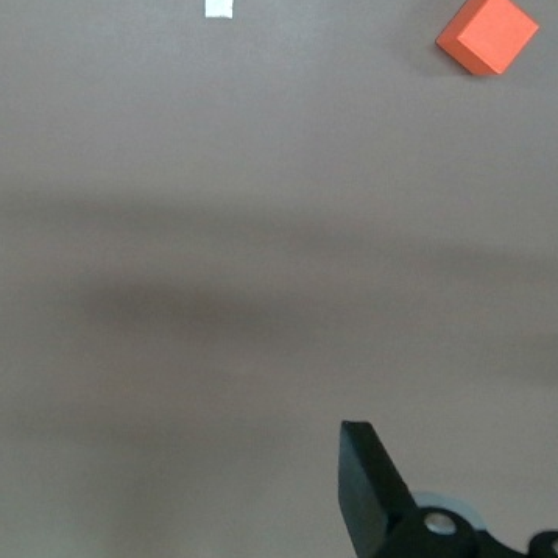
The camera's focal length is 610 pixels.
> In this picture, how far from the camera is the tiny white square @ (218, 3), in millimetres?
~527mm
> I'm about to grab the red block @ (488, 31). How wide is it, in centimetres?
~6.0cm
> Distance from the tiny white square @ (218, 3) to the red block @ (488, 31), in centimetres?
~22.5cm
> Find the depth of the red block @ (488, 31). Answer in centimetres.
~48.9cm
